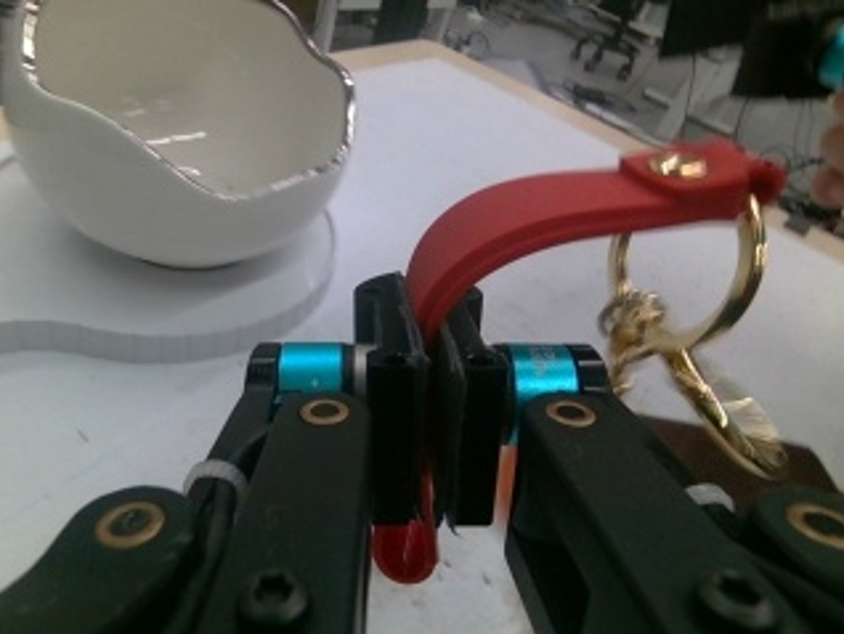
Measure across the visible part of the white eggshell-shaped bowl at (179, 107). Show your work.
Real size: about 12.9 cm
Edges: (11, 133), (351, 133)
Size in pixels = 351 - 11 = 340 px
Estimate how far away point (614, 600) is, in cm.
5.2
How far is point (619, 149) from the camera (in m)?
0.55
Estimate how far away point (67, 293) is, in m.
0.23
